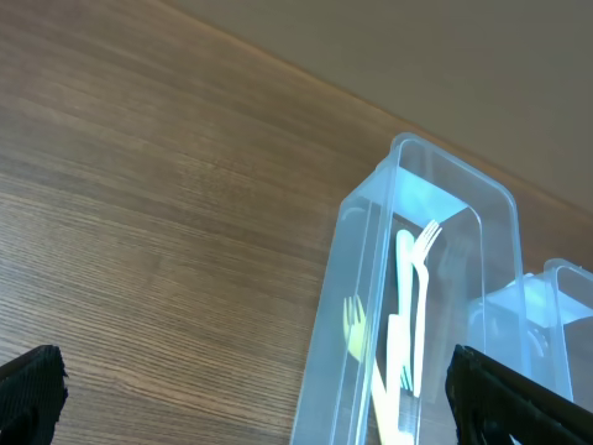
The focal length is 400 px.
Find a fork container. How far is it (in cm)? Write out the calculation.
Position in the image: (423, 187)
Edges: (323, 283), (526, 324)
Size in pixels = sqrt((526 - 323)^2 + (324 - 283)^2) = 207 px
Physical size ≈ 17.7 cm
Depth = focal length * physical size / size in pixels = 400 * 17.7 / 207 = 34.2 cm
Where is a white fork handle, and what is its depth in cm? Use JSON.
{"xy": [423, 276], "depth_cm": 39.8}
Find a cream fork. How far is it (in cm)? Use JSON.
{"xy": [425, 239], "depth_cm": 41.0}
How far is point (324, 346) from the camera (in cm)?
30.3
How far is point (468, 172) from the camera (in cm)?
34.4
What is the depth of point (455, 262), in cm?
40.5
